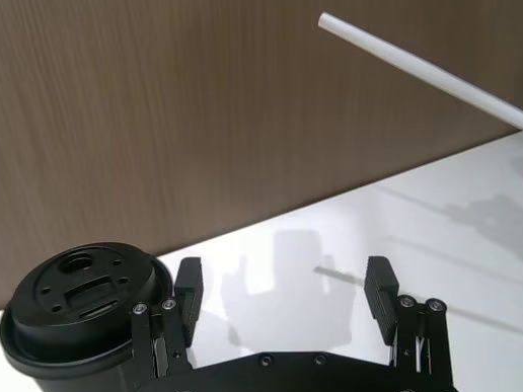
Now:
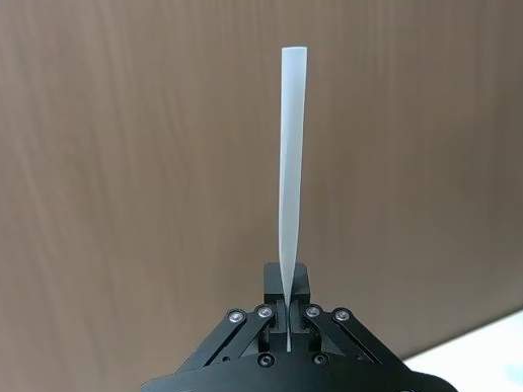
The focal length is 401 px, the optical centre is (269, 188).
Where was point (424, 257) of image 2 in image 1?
[378, 80]
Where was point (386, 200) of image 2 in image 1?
[349, 4]
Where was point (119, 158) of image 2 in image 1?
out of view
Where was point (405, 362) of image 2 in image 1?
[352, 189]
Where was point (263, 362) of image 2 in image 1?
on the gripper
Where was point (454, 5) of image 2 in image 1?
out of view
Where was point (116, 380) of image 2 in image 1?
[55, 176]
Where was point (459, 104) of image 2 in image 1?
out of view
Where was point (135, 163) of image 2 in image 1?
out of view
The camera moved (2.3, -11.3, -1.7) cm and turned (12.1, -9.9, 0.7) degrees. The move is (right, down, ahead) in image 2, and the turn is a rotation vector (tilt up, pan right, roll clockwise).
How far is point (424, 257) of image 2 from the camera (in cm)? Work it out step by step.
In image 1: (378, 80)
Lens distortion: small
Corrected for the turn = (378, 80) rotated by (-12.1, 9.9, -0.7) degrees = (451, 162)
Parallax in y = 162 - 257 = -95 px
Pixels from centre = 162 - 188 = -26 px
Depth = (focal length · move down - pixels from centre · move ahead) / parallax = (401 · (-11.3) - (-26) · (-1.7)) / (-95) = (-4531.3 - 44.2) / (-95) = -4575.5 / (-95) = 48.2 cm
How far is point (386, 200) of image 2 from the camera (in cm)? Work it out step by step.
In image 1: (349, 4)
Lens distortion: small
Corrected for the turn = (349, 4) rotated by (-12.1, 9.9, -0.7) degrees = (414, 91)
Parallax in y = 91 - 200 = -109 px
Pixels from centre = 91 - 188 = -97 px
Depth = (focal length · move down - pixels from centre · move ahead) / parallax = (401 · (-11.3) - (-97) · (-1.7)) / (-109) = (-4531.3 - 164.9) / (-109) = -4696.2 / (-109) = 43.1 cm
